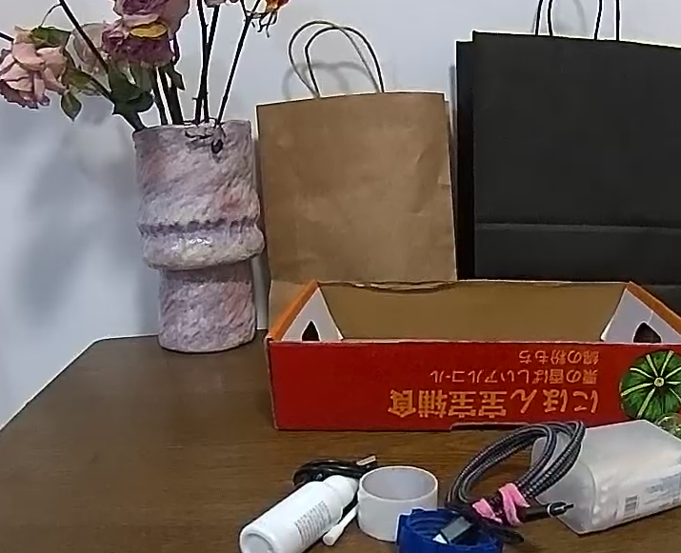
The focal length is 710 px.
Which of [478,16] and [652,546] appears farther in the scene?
[478,16]

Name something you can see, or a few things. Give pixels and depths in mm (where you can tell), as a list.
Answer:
- white ring (397, 501)
- black bag (581, 147): 710 mm
- open red cardboard box (486, 385): 507 mm
- braided cable (505, 470)
- clear cotton-swab box (633, 480)
- brown paper bag (357, 185): 770 mm

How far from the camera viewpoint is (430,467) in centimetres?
46.4

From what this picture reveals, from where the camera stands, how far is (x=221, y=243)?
726 mm

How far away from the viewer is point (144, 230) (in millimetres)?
737

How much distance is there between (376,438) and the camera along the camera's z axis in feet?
1.689

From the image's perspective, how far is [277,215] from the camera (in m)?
0.794

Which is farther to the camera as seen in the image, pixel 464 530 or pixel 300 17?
pixel 300 17

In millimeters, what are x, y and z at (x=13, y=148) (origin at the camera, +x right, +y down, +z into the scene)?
(-410, -176, 829)

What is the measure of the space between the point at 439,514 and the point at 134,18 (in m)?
0.490

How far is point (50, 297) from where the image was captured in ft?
2.831

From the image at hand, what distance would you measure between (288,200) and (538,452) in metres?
0.467

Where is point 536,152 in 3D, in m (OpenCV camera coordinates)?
(0.201, -0.133, 0.713)

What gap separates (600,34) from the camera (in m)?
0.795

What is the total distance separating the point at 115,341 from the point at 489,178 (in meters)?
0.465

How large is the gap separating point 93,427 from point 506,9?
64.1 cm

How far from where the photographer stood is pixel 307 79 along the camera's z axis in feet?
2.667

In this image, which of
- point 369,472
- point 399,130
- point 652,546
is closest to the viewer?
point 652,546
